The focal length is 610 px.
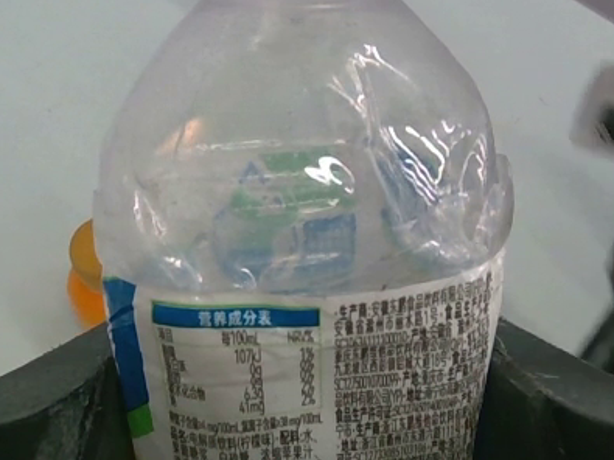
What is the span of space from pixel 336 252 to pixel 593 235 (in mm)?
489

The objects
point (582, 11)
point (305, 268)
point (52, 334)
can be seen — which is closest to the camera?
point (305, 268)

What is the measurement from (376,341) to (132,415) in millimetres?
39

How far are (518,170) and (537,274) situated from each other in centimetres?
10.3

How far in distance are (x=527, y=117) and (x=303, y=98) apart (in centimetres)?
53.5

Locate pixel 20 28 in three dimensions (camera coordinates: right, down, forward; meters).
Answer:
(-0.270, -0.190, 0.571)

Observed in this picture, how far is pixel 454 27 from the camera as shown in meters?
0.624

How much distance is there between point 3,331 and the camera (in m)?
0.424

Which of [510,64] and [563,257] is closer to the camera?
[563,257]

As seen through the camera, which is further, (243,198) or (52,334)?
(52,334)

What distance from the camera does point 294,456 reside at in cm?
8.6

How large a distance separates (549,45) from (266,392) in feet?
2.088

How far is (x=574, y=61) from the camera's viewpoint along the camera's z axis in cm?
61.5

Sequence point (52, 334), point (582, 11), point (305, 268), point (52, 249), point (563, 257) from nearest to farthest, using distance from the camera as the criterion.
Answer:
point (305, 268) < point (52, 334) < point (52, 249) < point (563, 257) < point (582, 11)

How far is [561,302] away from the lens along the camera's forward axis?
47.4 cm

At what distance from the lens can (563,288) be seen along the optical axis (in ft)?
1.577

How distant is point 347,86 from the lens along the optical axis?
3.37 inches

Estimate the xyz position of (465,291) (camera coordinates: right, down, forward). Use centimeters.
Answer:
(2.3, 0.9, 8.8)

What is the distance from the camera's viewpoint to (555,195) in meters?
0.525

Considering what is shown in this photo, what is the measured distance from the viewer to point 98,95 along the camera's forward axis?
1.767 feet

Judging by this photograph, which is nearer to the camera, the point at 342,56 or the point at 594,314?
the point at 342,56

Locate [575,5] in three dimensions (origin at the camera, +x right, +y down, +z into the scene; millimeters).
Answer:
(301, -251, 663)
